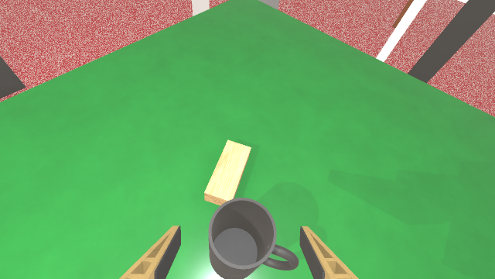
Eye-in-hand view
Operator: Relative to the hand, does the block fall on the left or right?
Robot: left
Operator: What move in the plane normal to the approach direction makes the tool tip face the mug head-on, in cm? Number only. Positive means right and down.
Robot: [+0.5, +11.6]
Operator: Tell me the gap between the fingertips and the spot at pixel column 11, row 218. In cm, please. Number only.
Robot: 36.6
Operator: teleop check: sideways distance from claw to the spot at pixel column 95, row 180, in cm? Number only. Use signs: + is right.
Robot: -21.9
